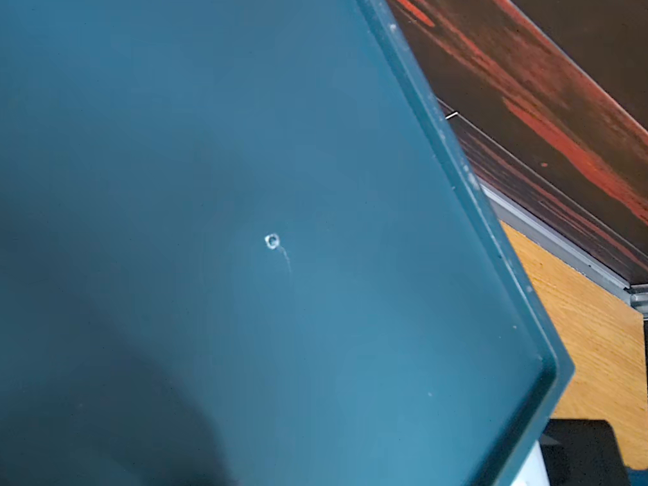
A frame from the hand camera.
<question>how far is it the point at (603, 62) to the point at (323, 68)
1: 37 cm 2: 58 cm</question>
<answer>1</answer>
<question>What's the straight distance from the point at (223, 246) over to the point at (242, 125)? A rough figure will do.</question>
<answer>4 cm</answer>
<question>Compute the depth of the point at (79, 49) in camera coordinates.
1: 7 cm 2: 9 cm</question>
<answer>2</answer>
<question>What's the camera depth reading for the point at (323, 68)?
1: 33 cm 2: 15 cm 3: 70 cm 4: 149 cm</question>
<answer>2</answer>
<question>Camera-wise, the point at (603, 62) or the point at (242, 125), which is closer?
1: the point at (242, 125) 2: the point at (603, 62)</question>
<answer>1</answer>
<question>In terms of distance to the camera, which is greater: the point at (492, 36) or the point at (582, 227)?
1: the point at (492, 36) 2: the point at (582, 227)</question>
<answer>2</answer>
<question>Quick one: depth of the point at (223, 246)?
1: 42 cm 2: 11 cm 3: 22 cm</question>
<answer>2</answer>
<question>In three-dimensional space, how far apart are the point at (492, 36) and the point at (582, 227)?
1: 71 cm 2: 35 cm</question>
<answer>2</answer>
